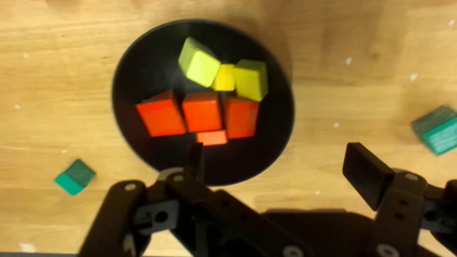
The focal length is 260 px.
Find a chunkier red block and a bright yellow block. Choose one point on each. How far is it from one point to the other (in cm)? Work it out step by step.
Chunkier red block: pixel (241, 108), depth ~ 27.3 cm
Bright yellow block: pixel (199, 63), depth ~ 24.2 cm
Difference across the image ~ 5.7 cm
Depth difference = 27.3 - 24.2 = 3.1 cm
Straight-line distance = sqrt(difference across the image**2 + depth difference**2) = sqrt(5.7**2 + 3.1**2) = 6.5 cm
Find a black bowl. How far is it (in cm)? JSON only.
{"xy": [150, 74], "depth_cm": 27.8}
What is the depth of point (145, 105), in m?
0.270
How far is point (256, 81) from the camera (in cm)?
25.5
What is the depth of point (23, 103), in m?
0.325
